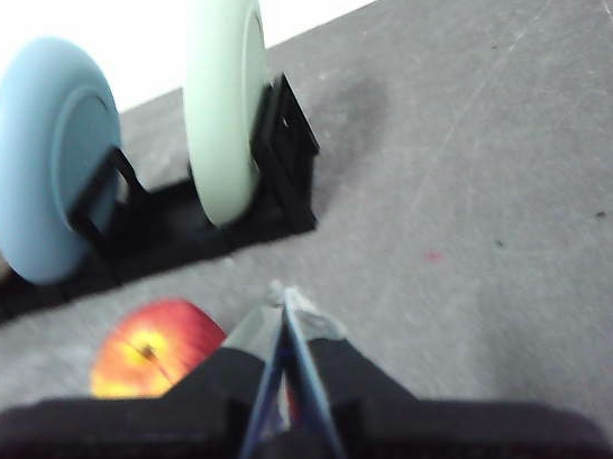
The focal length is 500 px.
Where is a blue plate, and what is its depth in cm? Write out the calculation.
Location: (53, 122)
Opposite edges: (12, 267), (78, 48)
Apparent size = sqrt((78 - 12)^2 + (267 - 48)^2) = 229 px
Real size ≈ 17.9 cm
Distance from the camera = focal length * real size / apparent size = 500 * 17.9 / 229 = 39.1 cm
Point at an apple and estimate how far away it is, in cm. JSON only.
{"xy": [157, 345], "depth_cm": 25.5}
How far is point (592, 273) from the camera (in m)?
0.25
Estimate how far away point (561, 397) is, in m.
0.21
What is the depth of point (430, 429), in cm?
5.5
